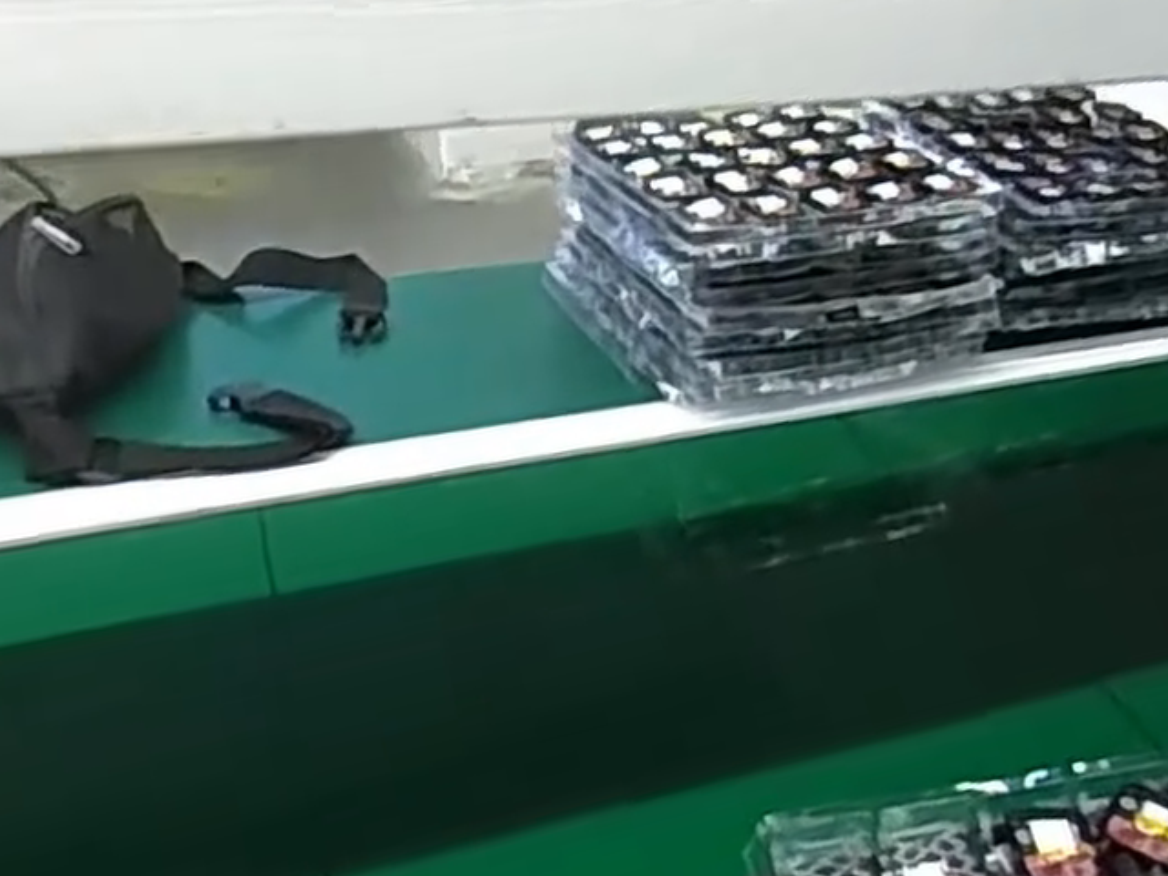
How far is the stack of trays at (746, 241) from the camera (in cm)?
107.4
